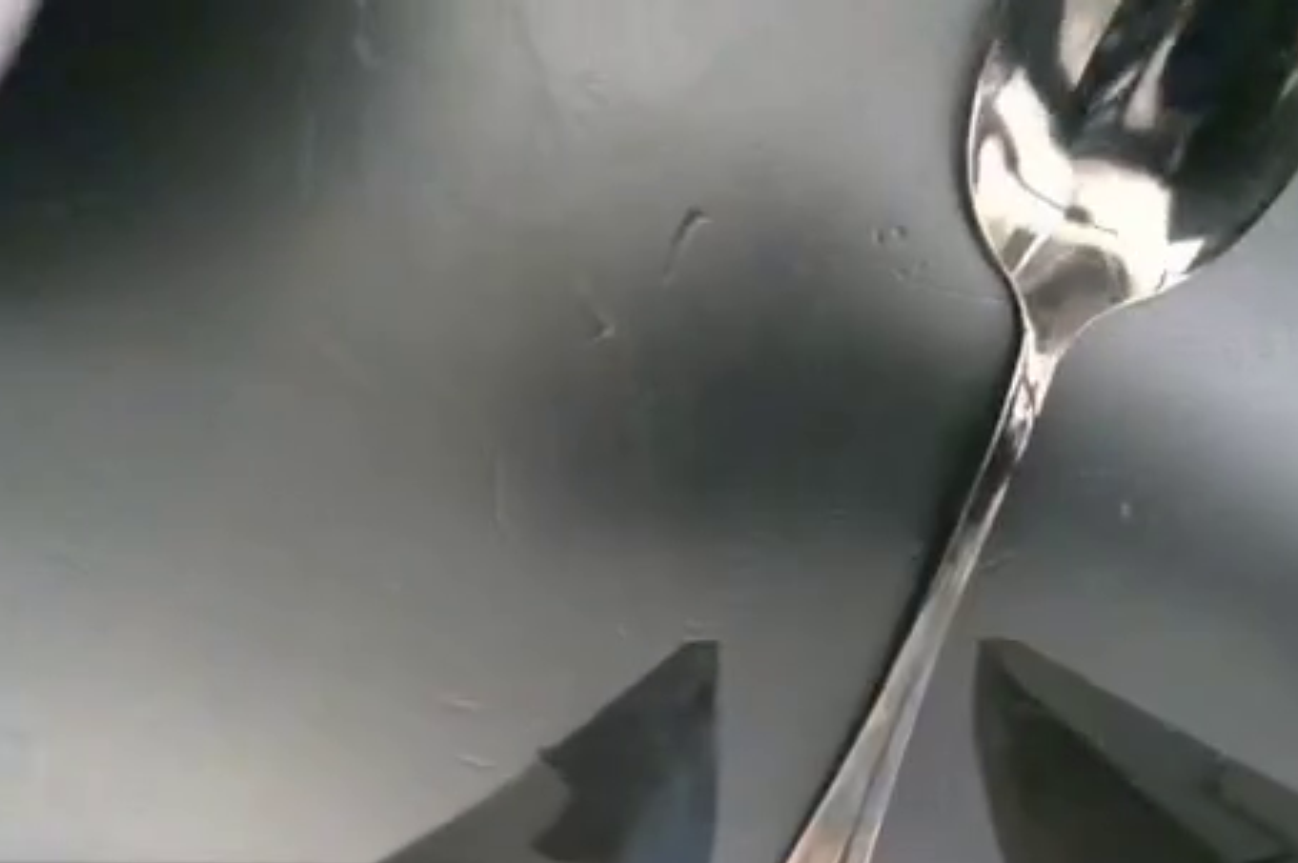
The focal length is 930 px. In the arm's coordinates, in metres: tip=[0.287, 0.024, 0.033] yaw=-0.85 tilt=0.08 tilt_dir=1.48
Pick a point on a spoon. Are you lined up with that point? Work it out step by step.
Spoon: at (1156, 101)
Where the gripper would land: (835, 553)
Offset right in the picture ≈ 0.042 m
Offset up in the picture ≈ 0.068 m
Picture right, in the arm's axes = (cos(yaw), sin(yaw)) = (cos(-0.85), sin(-0.85)) = (0.660, -0.751)
Picture up, in the arm's axes = (-sin(yaw), cos(yaw)) = (0.751, 0.660)
Move = offset right * picture right + offset up * picture up = 0.042 * (0.660, -0.751) + 0.068 * (0.751, 0.660) = (0.079, 0.013) m
Target = tip + move = (0.287, 0.024) + (0.079, 0.013) = (0.366, 0.037) m
Distance to move = sqrt(0.079^2 + 0.013^2) = 0.080 m
Lined up (within 0.02 m)? 0.080 >= 0.02, so no
